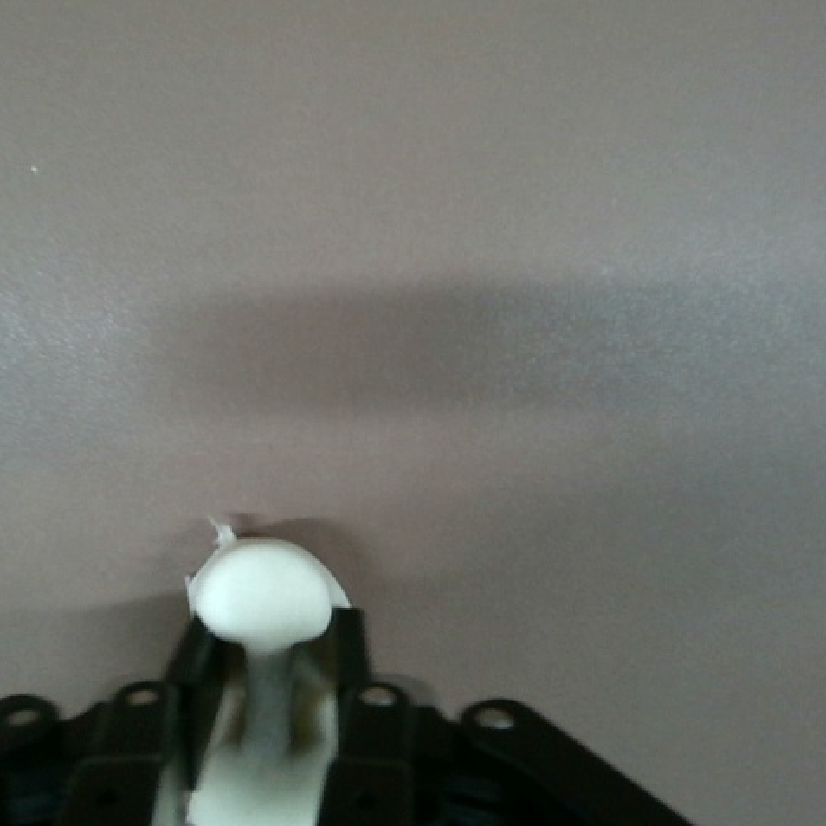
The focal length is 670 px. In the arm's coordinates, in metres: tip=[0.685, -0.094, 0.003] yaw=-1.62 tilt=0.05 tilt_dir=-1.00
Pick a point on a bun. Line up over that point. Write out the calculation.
Bun: pixel (260, 593)
Spot straight below the gripper: (275, 671)
Offset right in the image ≈ -0.002 m
Offset up in the image ≈ 0.025 m
Image right, in the arm's axes = (cos(yaw), sin(yaw)) = (cos(-1.62), sin(-1.62)) = (-0.049, -0.999)
Image up, in the arm's axes = (-sin(yaw), cos(yaw)) = (0.999, -0.049)
Move = offset right * image right + offset up * image up = -0.002 * (-0.049, -0.999) + 0.025 * (0.999, -0.049) = (0.025, 0.001) m
Target = tip + move = (0.685, -0.094) + (0.025, 0.001) = (0.710, -0.093) m
Distance to move = sqrt(0.025^2 + 0.001^2) = 0.025 m
Lined up to begin with (within 0.02 m)? 0.025 >= 0.02, so no
